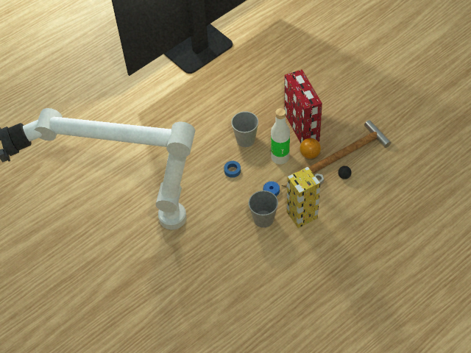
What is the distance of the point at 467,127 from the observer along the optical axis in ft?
8.960

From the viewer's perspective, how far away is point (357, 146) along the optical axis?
267.9 centimetres

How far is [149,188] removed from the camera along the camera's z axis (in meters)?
2.642

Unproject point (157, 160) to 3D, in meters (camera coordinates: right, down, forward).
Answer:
(-0.257, -0.052, 2.706)

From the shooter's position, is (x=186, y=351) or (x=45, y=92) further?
(x=45, y=92)

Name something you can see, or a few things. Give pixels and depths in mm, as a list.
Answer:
- gear [273, 187]: 2604 mm

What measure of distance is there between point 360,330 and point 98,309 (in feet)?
2.509

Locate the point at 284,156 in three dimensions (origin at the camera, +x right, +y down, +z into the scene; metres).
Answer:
(0.158, -0.065, 2.645)

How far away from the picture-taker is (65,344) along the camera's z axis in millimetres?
2342

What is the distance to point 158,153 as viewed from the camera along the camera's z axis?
272.3cm

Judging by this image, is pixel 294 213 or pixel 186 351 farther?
pixel 294 213

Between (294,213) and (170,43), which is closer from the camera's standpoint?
(294,213)

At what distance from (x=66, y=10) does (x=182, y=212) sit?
3.506ft

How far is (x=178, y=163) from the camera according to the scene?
2.278 m

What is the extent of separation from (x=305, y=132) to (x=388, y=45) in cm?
56.2

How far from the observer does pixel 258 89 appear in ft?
9.405

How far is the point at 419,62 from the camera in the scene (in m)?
2.907

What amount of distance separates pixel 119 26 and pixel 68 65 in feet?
1.377
